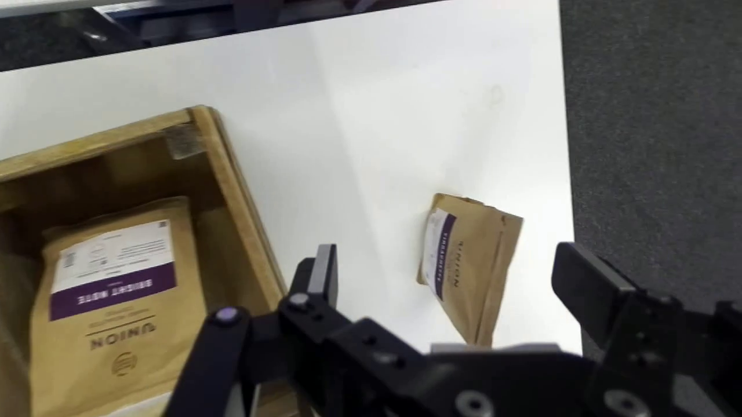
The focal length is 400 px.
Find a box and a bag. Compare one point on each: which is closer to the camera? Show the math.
Box: pixel (189, 152), depth ≈ 28.5 cm
Bag: pixel (472, 232), depth ≈ 37.2 cm
Depths: 28.5 < 37.2
Answer: box
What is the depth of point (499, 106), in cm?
50.2
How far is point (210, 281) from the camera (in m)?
0.442
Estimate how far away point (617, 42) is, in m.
1.388
